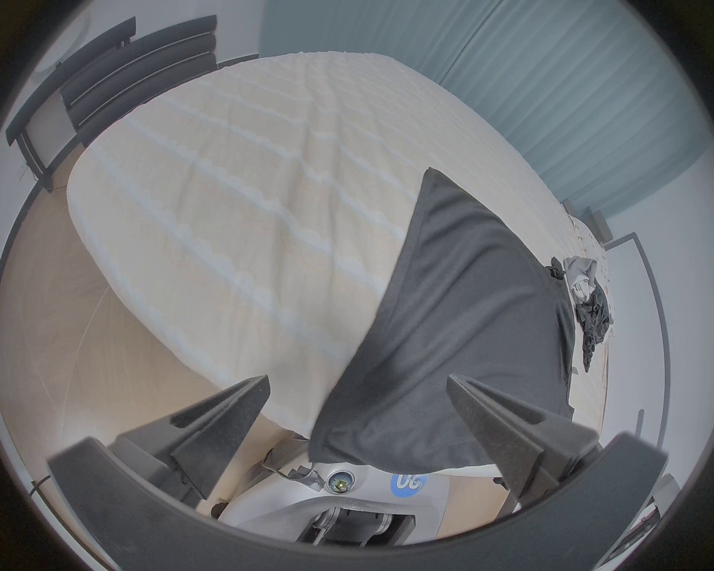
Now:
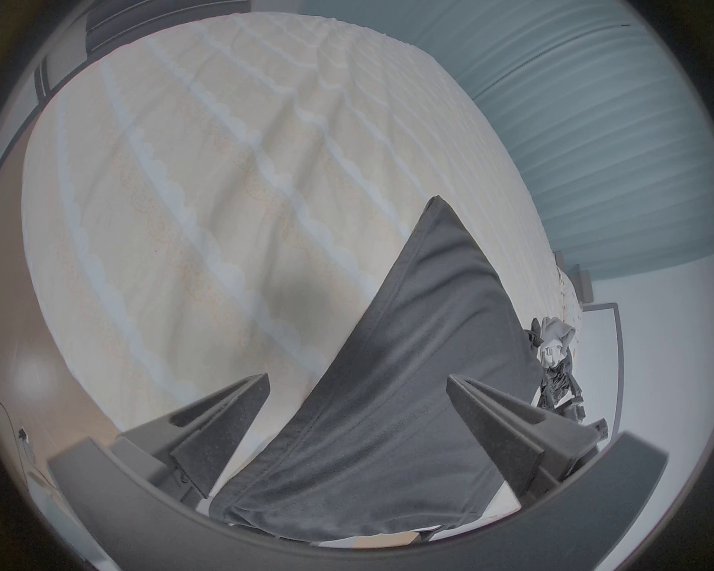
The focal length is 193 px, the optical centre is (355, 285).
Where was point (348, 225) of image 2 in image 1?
[372, 197]
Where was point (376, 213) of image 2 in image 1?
[389, 187]
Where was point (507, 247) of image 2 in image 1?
[505, 198]
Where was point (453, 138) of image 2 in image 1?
[431, 123]
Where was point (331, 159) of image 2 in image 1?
[348, 158]
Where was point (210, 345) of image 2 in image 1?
[302, 278]
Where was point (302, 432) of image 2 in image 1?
[378, 338]
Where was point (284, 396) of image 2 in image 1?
[359, 310]
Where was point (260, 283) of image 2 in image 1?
[328, 236]
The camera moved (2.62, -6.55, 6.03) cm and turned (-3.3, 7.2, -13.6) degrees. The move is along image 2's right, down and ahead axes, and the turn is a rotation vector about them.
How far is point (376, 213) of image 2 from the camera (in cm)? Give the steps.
Same point in image 1: (389, 187)
Lens distortion: too large to triangulate
Depth ≈ 17.9 cm
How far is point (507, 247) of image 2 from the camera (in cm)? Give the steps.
Same point in image 1: (505, 198)
Lens distortion: too large to triangulate
Depth ≈ 36.6 cm
